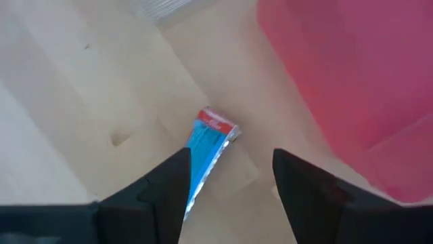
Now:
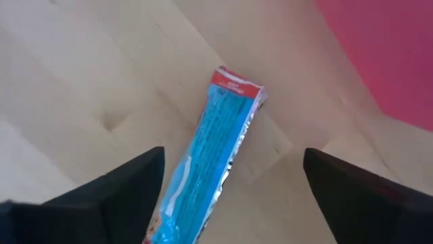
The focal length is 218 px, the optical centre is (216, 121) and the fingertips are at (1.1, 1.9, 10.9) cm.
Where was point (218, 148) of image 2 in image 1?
[193, 169]
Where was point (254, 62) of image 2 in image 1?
[233, 103]
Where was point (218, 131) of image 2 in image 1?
[197, 157]
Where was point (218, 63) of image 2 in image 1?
[204, 101]
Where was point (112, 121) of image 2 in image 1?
[118, 139]
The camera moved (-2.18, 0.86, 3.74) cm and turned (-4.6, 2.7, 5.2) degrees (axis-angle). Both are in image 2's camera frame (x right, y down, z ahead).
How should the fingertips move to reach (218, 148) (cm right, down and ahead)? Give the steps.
Same point in image 1: (193, 169)
Lens distortion: small
Without the rotation = (193, 169) rotated by (4.6, -2.7, -5.2) degrees = (187, 153)
Parallax in x = 187 - 218 = -31 px
Pixels from centre = 187 - 216 = -29 px
Depth = (focal length · move right - pixels from centre · move ahead) / parallax = (218 · (-2.18) - (-29) · 3.74) / (-31) = (-475.24 - (-108.46)) / (-31) = -366.78 / (-31) = 11.8 cm
Right of the camera = (x - centre x) · depth / focal length = (218 - 216) · 11.8 / 218 = 0.1 cm
Down from the camera = (y - centre y) · depth / focal length = (148 - 121) · 11.8 / 218 = 1.5 cm
From the fingertips = (right, down, depth) - fingertips = (0.1, 1.5, 11.8) - (1.1, 1.9, 10.9) = (-1.0, -0.4, 0.9) cm
Is that point where the fingertips would close? maybe
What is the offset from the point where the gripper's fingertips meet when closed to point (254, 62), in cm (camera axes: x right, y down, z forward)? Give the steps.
Same point in image 1: (233, 103)
Lens distortion: small
Without the rotation = (233, 103) rotated by (4.6, -2.7, -5.2) degrees = (220, 84)
Parallax in x = 220 - 254 = -34 px
Pixels from centre = 220 - 216 = 4 px
Depth = (focal length · move right - pixels from centre · move ahead) / parallax = (218 · (-2.18) - 4 · 3.74) / (-34) = (-475.24 - 14.96) / (-34) = -490.2 / (-34) = 14.4 cm
Right of the camera = (x - centre x) · depth / focal length = (254 - 216) · 14.4 / 218 = 2.5 cm
Down from the camera = (y - centre y) · depth / focal length = (62 - 121) · 14.4 / 218 = -3.9 cm
From the fingertips = (right, down, depth) - fingertips = (2.5, -3.9, 14.4) - (1.1, 1.9, 10.9) = (1.4, -5.8, 3.5) cm
Is that point where the fingertips would close? no
